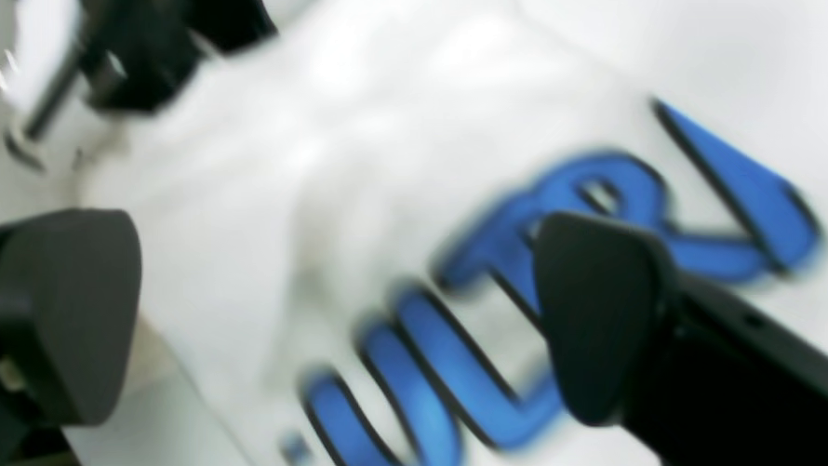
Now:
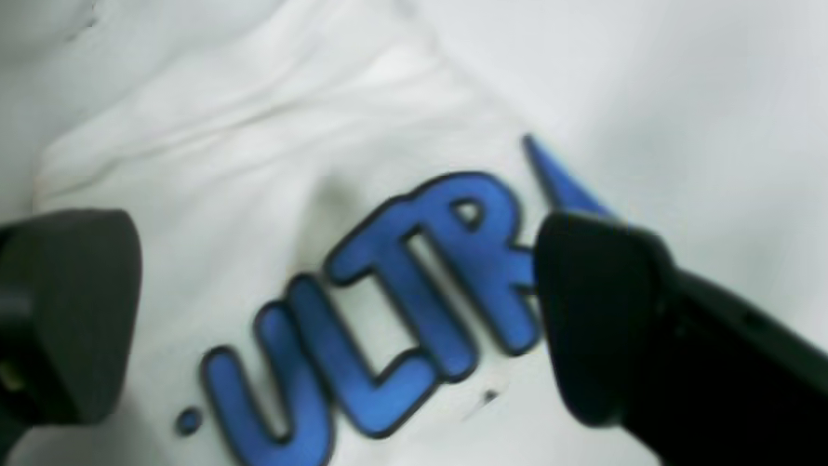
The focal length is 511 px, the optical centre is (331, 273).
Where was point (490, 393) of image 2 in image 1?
hidden
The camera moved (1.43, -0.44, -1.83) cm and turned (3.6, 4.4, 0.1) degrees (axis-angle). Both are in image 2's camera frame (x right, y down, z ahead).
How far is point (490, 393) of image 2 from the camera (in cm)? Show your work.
Match in image 1: hidden, so can't triangulate
Depth by eye ≈ 24.2 cm
